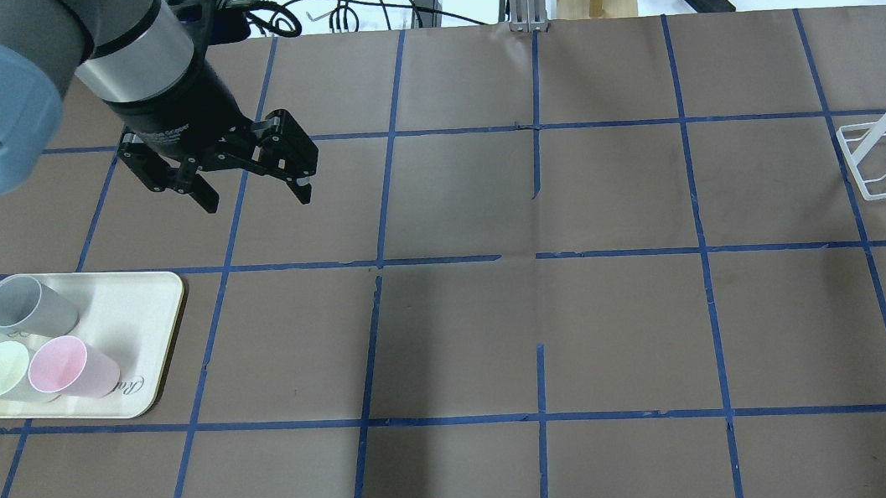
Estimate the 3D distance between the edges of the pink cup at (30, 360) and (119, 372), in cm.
10.3
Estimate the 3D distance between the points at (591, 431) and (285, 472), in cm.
40.8
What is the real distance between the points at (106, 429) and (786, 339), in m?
0.946
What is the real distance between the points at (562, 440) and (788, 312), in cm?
36.7
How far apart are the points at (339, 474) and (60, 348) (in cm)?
42.2
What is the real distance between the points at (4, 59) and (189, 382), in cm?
67.2
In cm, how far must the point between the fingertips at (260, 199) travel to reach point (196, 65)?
17.0
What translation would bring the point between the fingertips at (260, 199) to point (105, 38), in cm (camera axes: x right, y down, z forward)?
0.2, -7.3, -21.0
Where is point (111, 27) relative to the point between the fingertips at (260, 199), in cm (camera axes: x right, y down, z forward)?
0.7, -7.9, -21.3
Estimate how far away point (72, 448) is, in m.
0.803
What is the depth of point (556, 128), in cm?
98.0
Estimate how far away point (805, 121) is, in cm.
95.4
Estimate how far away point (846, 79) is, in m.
0.987
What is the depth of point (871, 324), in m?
0.813
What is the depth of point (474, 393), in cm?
80.2
